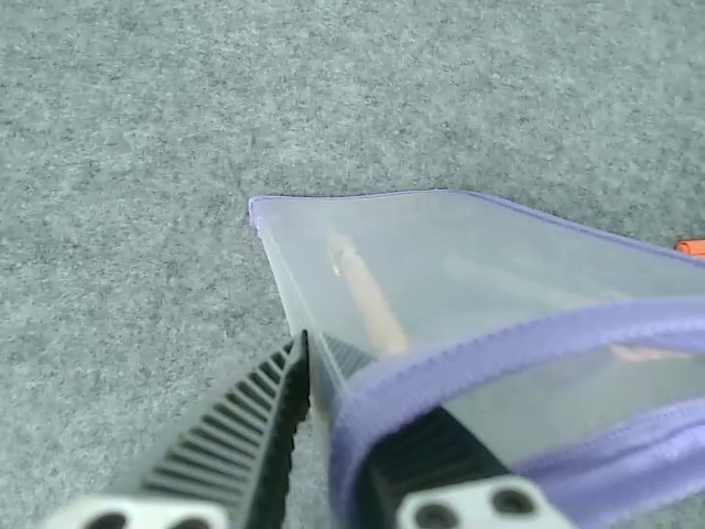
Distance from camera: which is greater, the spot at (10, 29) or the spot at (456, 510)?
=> Between the spot at (10, 29) and the spot at (456, 510), the one lying at greater depth is the spot at (10, 29).
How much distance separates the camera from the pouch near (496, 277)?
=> From the lens, the pouch near (496, 277) is about 268 millimeters away.
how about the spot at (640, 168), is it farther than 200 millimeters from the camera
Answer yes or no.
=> yes
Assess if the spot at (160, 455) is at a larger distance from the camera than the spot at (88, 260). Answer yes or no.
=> no
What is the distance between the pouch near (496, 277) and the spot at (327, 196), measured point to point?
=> The Euclidean distance from the pouch near (496, 277) to the spot at (327, 196) measures 106 millimeters.
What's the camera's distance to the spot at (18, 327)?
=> The image puts the spot at (18, 327) at a depth of 257 millimeters.
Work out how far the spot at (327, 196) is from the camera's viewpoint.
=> The range from the camera to the spot at (327, 196) is 293 millimeters.
